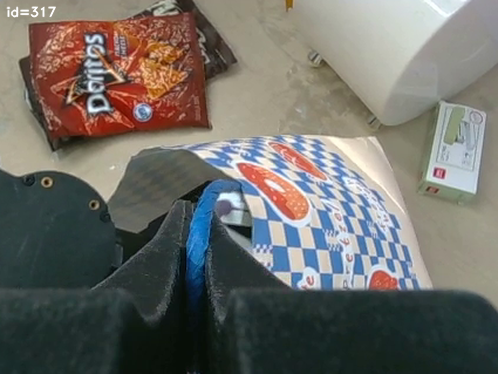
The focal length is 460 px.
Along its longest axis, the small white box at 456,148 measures 12 centimetres.
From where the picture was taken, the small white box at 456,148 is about 54 centimetres away.
